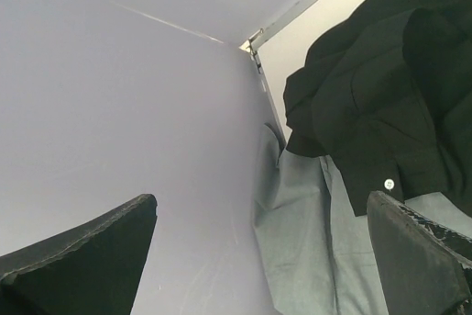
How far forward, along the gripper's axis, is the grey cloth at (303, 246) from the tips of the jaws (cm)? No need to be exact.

Close to 12 centimetres.

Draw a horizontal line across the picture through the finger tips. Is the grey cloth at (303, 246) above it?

No.

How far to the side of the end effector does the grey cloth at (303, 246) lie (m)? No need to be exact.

0.04 metres to the right, more or less.

